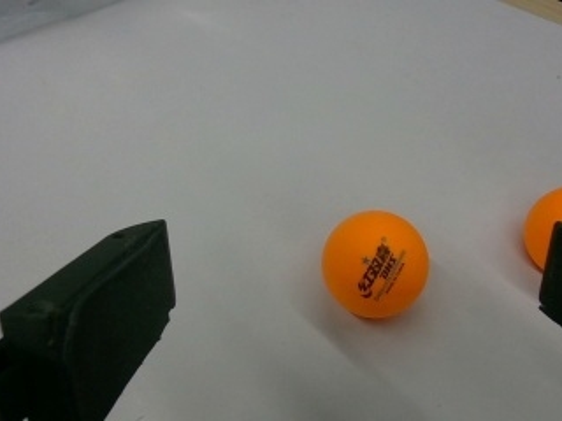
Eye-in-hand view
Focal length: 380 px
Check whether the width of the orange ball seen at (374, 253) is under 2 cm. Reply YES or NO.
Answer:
NO
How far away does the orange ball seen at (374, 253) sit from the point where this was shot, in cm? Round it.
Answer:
Roughly 13 cm.
